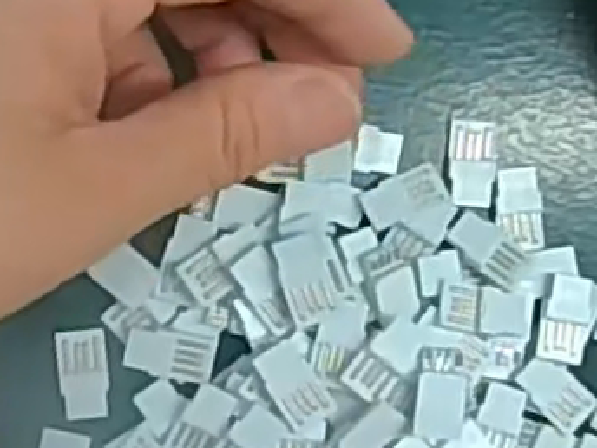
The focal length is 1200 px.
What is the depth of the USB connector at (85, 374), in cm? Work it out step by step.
Endpoints: (78, 329), (87, 420)
Real size ≈ 2.1 cm
Size in pixels = √((87 - 78)² + (420 - 329)²) = 91 px
Distance from the camera = focal length × real size / size in pixels = 1200 × 2.1 / 91 = 27.7 cm
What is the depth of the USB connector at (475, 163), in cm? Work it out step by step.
Endpoints: (475, 120), (468, 208)
Real size ≈ 2.1 cm
Size in pixels = √((475 - 468)² + (208 - 120)²) = 88 px
Distance from the camera = focal length × real size / size in pixels = 1200 × 2.1 / 88 = 28.6 cm
